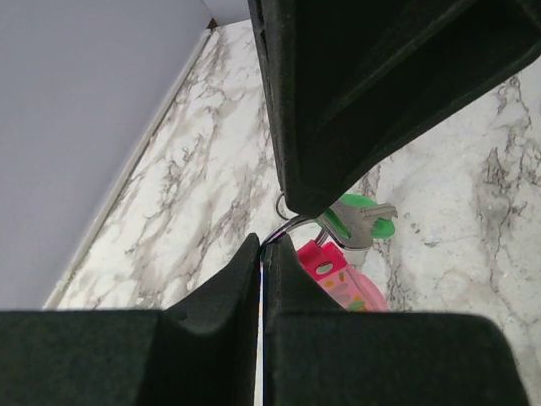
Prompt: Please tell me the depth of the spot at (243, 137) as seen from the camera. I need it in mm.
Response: 533

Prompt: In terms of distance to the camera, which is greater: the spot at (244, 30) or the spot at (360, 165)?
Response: spot at (244, 30)

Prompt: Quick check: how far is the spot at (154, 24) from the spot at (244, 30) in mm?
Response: 157

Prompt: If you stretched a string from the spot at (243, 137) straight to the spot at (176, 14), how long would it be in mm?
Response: 346

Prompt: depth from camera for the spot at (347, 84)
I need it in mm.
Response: 93

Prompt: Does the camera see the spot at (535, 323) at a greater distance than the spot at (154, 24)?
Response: No

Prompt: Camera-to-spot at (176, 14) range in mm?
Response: 718

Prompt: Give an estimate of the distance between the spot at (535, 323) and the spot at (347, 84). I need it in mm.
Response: 268

